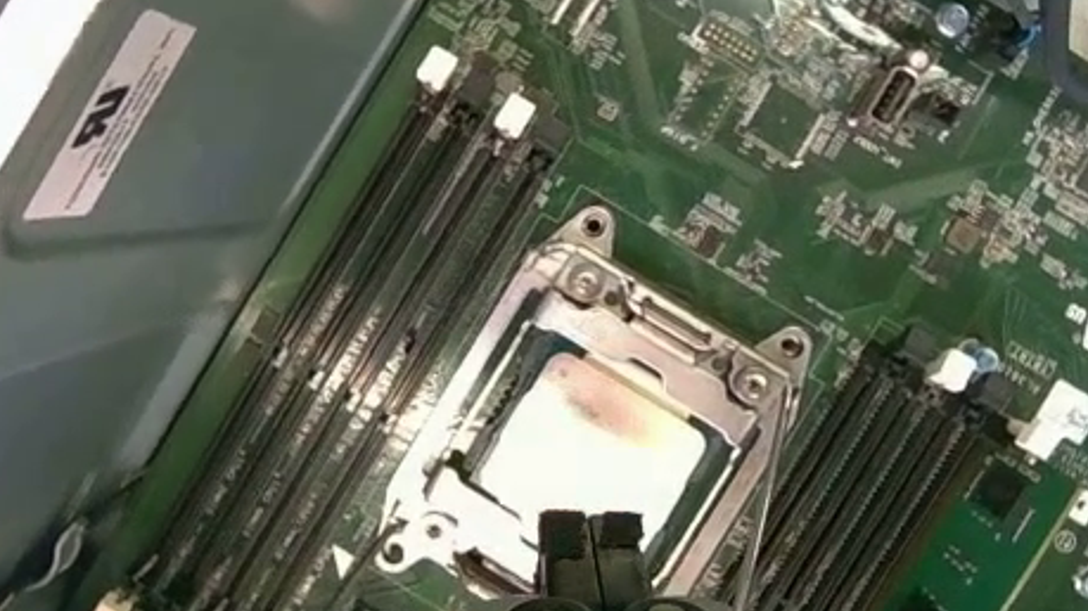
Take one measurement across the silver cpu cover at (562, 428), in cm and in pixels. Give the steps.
Real size ≈ 7.6 cm
Endpoints: (458, 369), (734, 527)
Size in the image = sqrt((734 - 458)^2 + (527 - 369)^2) = 318 px
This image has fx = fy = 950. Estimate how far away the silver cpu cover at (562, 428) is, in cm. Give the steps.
Distance = focal length * real size / size in the image = 950 * 7.6 / 318 = 22.7 cm
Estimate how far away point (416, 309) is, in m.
0.228
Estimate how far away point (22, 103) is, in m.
0.081
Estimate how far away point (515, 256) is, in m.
0.228
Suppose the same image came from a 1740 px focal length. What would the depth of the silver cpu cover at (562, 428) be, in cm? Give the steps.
Distance = focal length * real size / size in the image = 1740 * 7.6 / 318 = 41.6 cm
